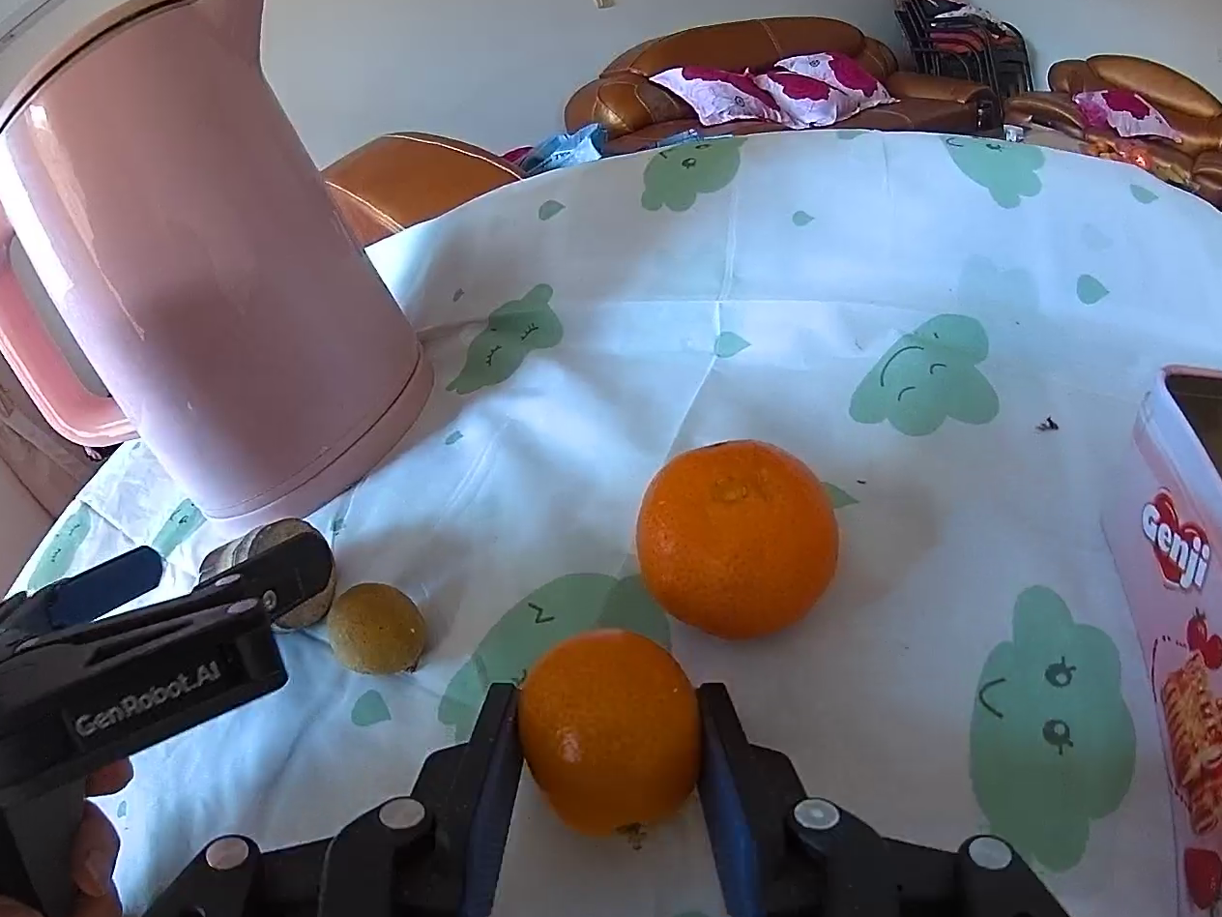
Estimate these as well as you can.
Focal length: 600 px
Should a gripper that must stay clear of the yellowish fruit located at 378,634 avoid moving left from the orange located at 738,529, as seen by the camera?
Yes.
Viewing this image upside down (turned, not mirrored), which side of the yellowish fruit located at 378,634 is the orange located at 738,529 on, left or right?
Left.
